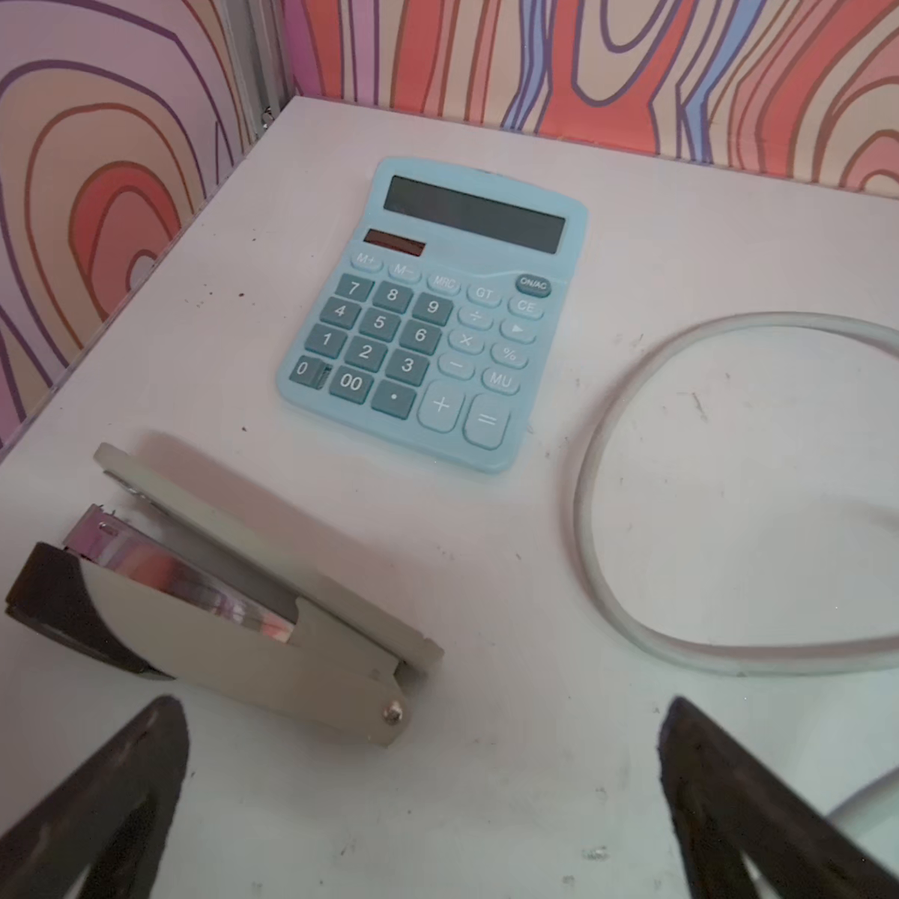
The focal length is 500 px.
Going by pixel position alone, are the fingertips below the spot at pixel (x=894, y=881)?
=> No.
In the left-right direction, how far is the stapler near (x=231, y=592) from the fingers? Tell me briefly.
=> 6.3 centimeters to the left.
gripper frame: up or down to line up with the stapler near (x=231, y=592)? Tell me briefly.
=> Move the gripper down.
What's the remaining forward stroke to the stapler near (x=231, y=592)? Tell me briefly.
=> Something like 7.0 centimeters.
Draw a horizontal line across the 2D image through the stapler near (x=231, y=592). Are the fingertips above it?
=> No.
